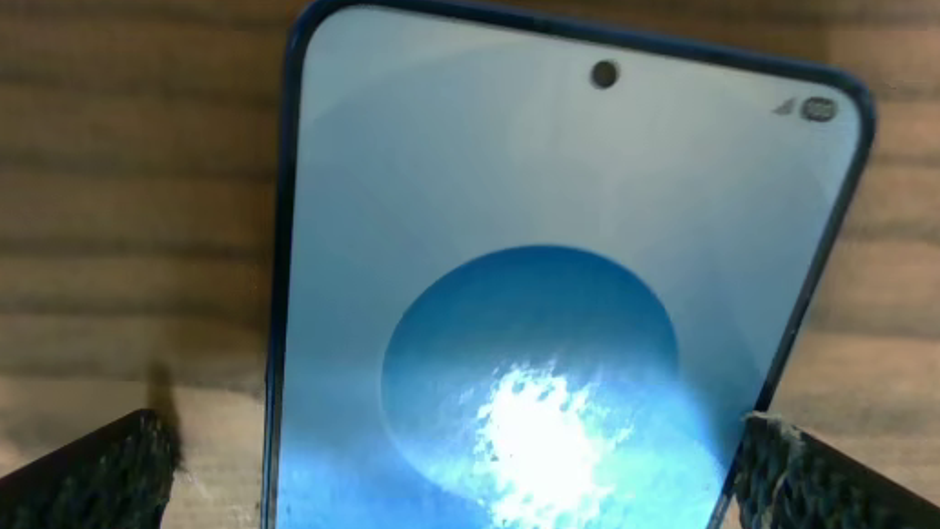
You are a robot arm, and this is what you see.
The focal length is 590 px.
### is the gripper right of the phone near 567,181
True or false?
False

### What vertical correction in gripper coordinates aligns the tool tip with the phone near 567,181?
4.3 cm up

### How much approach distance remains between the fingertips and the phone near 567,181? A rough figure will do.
1 centimeter

